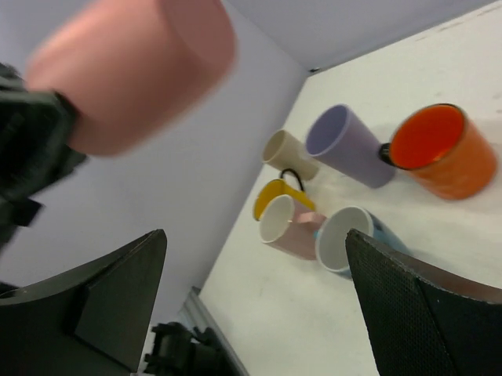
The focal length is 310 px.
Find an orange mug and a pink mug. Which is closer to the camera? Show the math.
Orange mug: pixel (457, 145), depth ~ 30.3 cm
Pink mug: pixel (290, 225), depth ~ 43.5 cm
Comparison: 30.3 < 43.5
Closer to the camera: orange mug
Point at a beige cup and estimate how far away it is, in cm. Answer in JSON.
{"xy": [285, 152], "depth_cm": 58.9}
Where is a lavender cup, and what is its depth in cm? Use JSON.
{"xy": [340, 141], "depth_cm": 40.3}
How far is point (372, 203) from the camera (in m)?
0.476
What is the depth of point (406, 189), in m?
0.435
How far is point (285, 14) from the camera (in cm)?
76.7
